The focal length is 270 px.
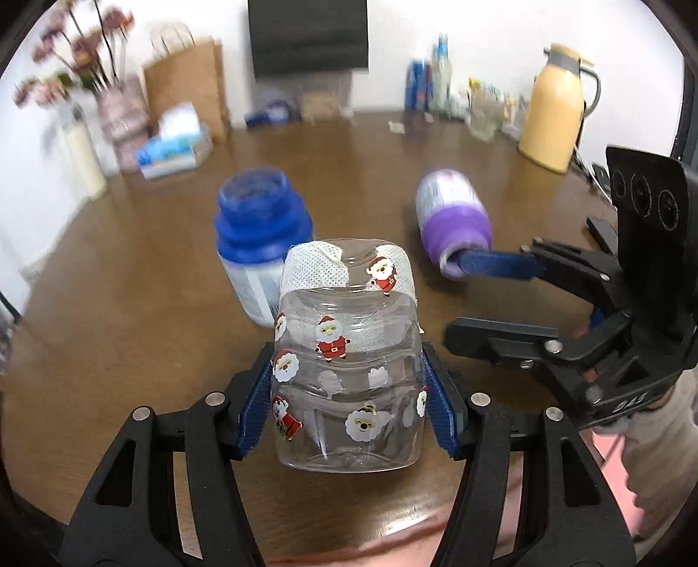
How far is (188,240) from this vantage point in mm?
263

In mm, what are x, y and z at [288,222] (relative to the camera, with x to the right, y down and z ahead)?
(-32, -30, 143)

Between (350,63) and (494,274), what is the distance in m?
0.556

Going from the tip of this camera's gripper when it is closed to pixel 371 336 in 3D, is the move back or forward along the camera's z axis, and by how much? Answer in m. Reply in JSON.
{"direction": "back", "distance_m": 0.039}

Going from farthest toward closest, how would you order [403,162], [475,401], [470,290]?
[403,162]
[470,290]
[475,401]

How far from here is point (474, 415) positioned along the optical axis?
0.069 metres

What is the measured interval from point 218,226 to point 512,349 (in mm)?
160

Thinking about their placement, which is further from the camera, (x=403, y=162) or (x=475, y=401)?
(x=403, y=162)

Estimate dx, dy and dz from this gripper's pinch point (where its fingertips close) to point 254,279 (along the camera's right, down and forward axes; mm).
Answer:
(-54, -34, 19)

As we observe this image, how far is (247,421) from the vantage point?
0.070 m

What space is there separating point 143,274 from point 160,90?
0.515m

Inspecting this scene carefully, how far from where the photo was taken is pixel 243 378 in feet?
0.286

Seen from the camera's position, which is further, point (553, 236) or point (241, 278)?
point (553, 236)

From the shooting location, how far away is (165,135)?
15.98 inches

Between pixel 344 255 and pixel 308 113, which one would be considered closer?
pixel 344 255

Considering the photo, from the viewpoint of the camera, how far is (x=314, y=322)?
0.309ft

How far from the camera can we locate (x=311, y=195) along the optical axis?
31.6cm

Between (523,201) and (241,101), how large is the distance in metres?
0.672

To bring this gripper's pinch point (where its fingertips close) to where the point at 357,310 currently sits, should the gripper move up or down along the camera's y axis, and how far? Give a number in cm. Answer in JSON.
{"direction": "up", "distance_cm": 2.3}

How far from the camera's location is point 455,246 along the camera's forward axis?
0.186 metres

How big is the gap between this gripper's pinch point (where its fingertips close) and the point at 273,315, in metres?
0.069

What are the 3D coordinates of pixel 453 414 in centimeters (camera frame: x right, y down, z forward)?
(3.3, 4.2, 7.0)

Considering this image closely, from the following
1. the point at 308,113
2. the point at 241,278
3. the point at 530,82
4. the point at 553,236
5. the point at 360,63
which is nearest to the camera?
the point at 241,278

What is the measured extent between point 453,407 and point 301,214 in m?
0.128

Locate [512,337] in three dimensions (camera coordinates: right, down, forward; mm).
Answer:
(67, 24, 92)

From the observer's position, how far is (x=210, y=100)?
444mm

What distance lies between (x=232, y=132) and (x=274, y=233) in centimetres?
56.9
